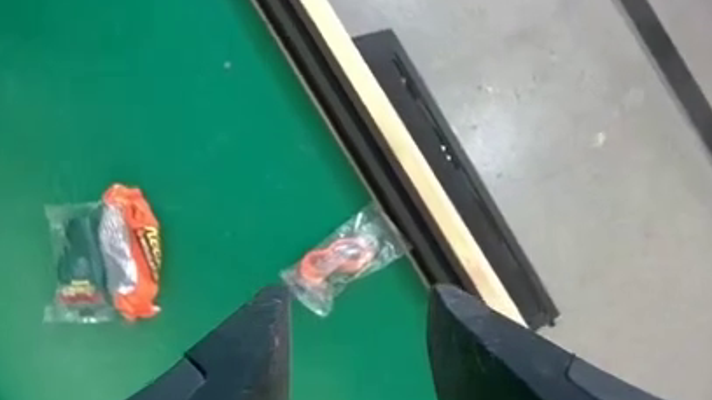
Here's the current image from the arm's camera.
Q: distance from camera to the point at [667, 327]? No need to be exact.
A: 134 cm
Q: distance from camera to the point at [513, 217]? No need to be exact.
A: 128 cm
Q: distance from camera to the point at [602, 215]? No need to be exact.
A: 135 cm
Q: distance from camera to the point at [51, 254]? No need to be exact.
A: 32 cm
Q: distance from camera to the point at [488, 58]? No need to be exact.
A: 134 cm
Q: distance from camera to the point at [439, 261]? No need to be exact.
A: 36 cm
